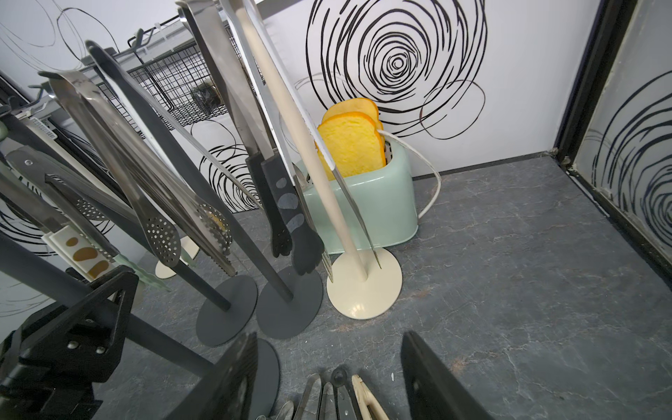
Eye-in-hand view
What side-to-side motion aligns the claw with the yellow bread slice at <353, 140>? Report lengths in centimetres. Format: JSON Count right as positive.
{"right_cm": 3.5}
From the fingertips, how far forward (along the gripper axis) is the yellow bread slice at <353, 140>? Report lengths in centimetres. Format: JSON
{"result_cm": 31.2}
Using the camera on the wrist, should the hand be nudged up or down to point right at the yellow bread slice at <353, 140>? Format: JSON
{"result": "up"}
